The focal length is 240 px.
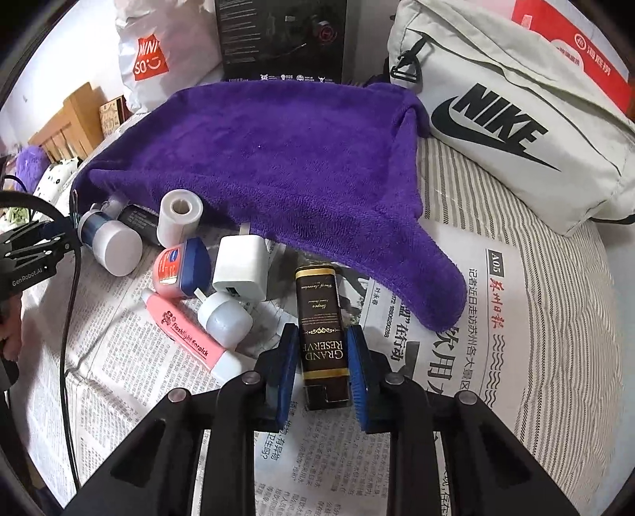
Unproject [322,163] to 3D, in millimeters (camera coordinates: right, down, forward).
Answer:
(-1, -89, 190)

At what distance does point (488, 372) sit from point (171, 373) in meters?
0.183

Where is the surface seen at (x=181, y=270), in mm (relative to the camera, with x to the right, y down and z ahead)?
(-80, 0, 122)

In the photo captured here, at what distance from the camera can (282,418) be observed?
65 mm

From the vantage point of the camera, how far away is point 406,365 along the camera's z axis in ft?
0.386

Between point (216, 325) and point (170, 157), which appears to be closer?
point (216, 325)

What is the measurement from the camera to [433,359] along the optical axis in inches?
4.64

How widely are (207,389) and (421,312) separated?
122 millimetres

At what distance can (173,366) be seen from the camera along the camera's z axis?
0.368 feet

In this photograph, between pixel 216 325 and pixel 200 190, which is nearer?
pixel 216 325

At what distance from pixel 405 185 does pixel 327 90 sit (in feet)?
0.625

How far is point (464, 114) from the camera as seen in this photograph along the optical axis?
0.576ft

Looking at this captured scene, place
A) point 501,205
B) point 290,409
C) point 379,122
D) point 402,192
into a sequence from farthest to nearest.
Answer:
point 379,122 > point 501,205 > point 402,192 > point 290,409

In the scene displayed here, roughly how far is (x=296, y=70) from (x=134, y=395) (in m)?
0.429

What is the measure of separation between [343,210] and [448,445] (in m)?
0.111

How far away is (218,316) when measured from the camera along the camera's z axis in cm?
10.8

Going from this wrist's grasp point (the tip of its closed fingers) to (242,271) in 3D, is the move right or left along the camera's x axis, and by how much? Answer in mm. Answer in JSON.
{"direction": "left", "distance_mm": 41}

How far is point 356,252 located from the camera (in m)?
0.135

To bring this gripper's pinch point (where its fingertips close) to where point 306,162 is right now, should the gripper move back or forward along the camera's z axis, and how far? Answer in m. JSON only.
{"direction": "forward", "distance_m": 0.062}

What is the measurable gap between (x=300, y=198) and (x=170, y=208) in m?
0.081

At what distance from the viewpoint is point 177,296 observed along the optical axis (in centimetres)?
12.4

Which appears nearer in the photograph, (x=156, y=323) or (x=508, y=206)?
(x=156, y=323)

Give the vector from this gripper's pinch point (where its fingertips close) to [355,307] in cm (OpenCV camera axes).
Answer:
(1.7, -1.5, 0.6)

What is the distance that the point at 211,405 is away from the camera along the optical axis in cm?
6.5

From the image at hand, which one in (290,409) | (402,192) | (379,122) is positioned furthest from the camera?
(379,122)

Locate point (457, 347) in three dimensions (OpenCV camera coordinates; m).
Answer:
(0.077, 0.045, 0.119)

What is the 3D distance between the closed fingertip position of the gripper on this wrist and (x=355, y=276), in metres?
0.040
